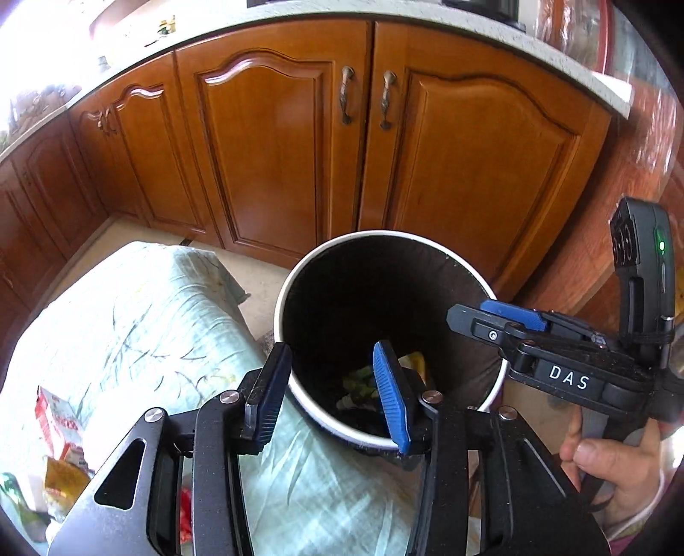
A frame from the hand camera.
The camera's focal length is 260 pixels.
Operator: Is it the point at x=525, y=365 or the point at x=313, y=415 that's farther from the camera?
Robot: The point at x=313, y=415, I'd say.
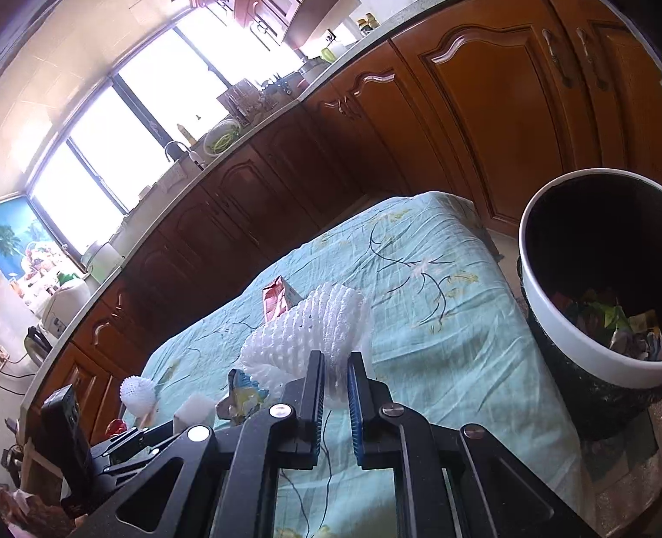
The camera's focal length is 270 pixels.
Operator: Is it the point at x=232, y=117 or the point at x=413, y=478 that's farther from the camera?
Robot: The point at x=232, y=117, I'd say.
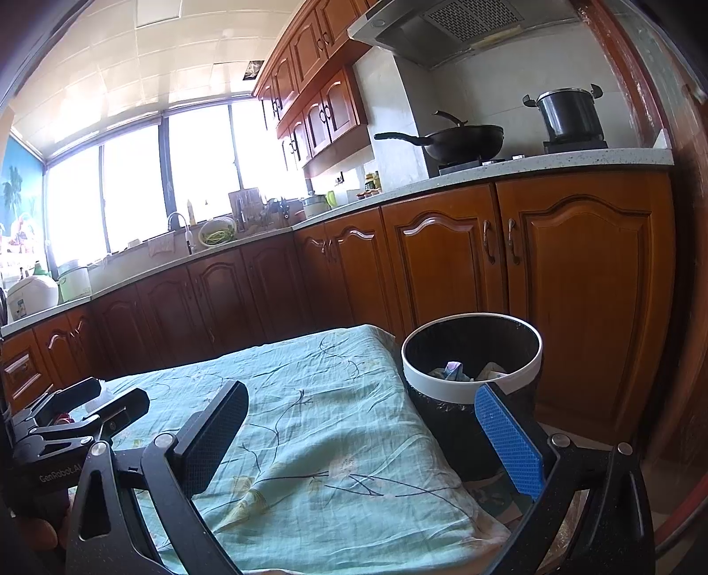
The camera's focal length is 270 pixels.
Operator: Is it the point at x=249, y=493 or the point at x=276, y=325 that's farther from the camera?
Robot: The point at x=276, y=325, I'd say.
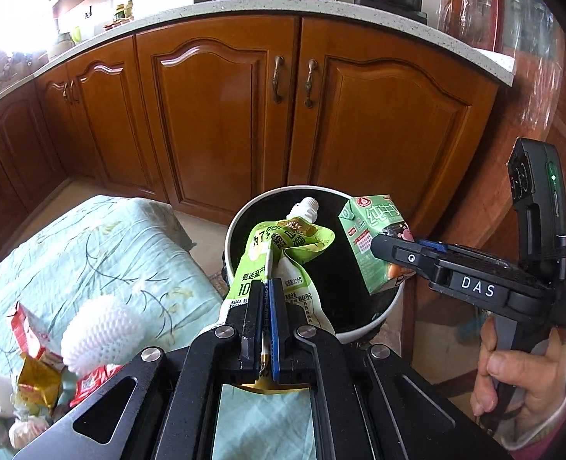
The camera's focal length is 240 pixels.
Operator: Is it the point at x=72, y=287 or the point at x=257, y=190 that's farther from the camera?
Robot: The point at x=257, y=190, I'd say.
